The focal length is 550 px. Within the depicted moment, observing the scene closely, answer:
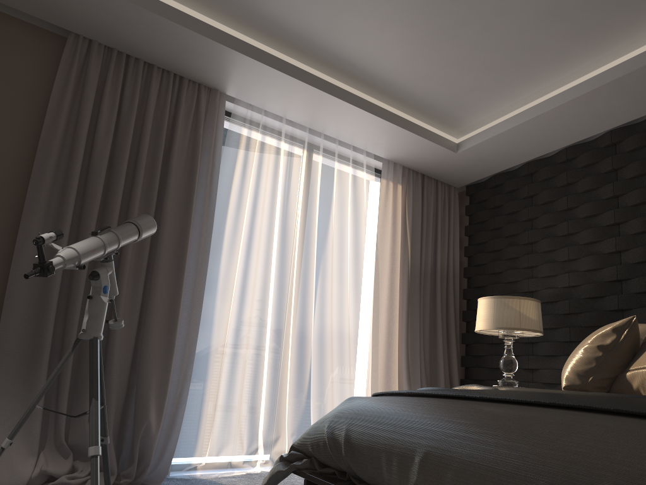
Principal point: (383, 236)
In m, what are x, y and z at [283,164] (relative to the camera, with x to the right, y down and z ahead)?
(-0.76, -0.55, 4.21)

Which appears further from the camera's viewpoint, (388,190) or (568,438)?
(388,190)

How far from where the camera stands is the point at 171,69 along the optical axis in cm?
361

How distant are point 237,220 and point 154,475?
64.2 inches

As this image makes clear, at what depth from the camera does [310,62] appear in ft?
12.3

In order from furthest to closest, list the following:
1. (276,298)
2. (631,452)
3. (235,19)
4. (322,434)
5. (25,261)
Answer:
(276,298) > (235,19) > (25,261) > (322,434) > (631,452)

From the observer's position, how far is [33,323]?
2.90 m

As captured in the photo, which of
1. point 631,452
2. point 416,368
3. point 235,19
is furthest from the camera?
point 416,368

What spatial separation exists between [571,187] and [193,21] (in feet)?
9.48

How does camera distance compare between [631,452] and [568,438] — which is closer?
[631,452]

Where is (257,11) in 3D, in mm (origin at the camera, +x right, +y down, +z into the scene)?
(-742, -1322, 3250)

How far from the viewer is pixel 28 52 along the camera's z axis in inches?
125

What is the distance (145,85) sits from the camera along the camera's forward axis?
3539 mm

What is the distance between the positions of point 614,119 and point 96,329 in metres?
3.44

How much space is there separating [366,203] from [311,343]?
1293 mm

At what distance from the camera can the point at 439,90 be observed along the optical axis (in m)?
4.00

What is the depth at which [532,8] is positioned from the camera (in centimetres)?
307

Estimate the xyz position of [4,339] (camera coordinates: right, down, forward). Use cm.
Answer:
(-191, 52, 280)

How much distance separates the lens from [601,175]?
13.2 feet

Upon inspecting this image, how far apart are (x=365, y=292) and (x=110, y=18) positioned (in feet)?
8.42

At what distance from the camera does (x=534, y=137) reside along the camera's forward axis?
4231 mm

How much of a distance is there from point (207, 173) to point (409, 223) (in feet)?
6.08

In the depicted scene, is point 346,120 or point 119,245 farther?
point 346,120
